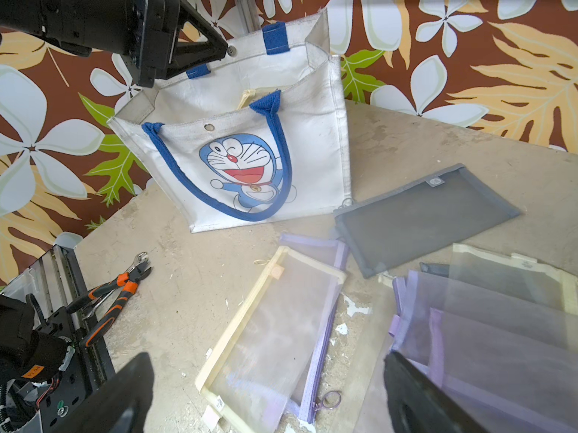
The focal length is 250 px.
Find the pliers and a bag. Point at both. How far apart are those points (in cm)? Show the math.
Pliers: pixel (139, 270), depth ≈ 48.8 cm
Bag: pixel (246, 165), depth ≈ 37.0 cm
Offset in the image plane ≈ 27.2 cm
Depth offset = 48.8 - 37.0 = 11.8 cm
Straight-line distance = √(offset in the image plane² + depth offset²) = √(27.2² + 11.8²) = 29.6 cm
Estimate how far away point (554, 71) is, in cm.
35.7
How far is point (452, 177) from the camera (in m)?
0.41
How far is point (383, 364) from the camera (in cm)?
30.0
